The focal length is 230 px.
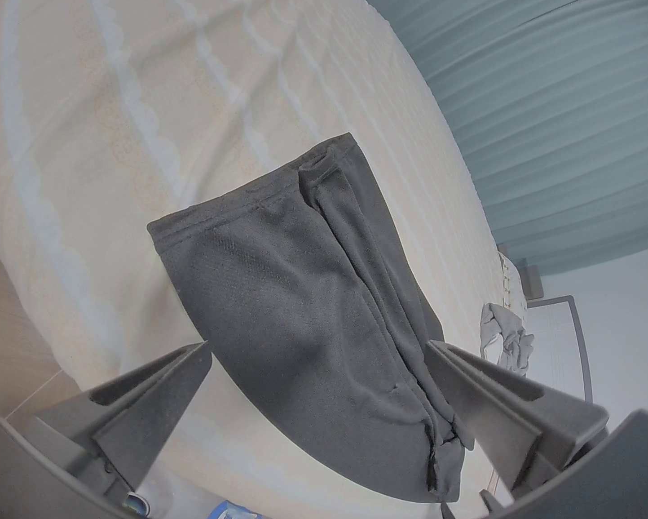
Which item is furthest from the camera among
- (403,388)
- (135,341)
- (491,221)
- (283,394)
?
(491,221)

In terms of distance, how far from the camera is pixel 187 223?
0.107 m

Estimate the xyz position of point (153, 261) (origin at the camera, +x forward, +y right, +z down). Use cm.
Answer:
(10.0, -8.5, 0.3)

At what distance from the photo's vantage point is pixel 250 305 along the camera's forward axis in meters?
0.126

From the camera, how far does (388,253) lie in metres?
0.220

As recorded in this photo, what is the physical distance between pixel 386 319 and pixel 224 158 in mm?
189

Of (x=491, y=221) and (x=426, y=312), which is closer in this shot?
(x=426, y=312)

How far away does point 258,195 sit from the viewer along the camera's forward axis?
0.454ft

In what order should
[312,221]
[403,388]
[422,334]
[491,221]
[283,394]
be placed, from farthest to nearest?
1. [491,221]
2. [422,334]
3. [403,388]
4. [312,221]
5. [283,394]

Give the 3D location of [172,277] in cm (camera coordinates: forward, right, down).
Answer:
(10.2, -7.4, 1.0)

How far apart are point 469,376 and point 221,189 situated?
15.3 centimetres

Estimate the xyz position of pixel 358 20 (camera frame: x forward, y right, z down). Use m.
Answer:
(0.438, 0.101, -0.645)

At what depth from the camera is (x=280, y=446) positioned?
129 mm

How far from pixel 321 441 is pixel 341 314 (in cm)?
9.7

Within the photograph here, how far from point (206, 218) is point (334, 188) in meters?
0.102

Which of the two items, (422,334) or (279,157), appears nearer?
(279,157)

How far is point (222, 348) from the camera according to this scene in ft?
0.380

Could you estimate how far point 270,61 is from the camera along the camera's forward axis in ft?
0.580

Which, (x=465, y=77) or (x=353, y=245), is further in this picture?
(x=465, y=77)

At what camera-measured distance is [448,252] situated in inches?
17.35

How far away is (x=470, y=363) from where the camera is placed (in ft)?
0.228

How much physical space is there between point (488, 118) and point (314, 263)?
5.341 feet

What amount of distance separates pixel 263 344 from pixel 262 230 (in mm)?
67
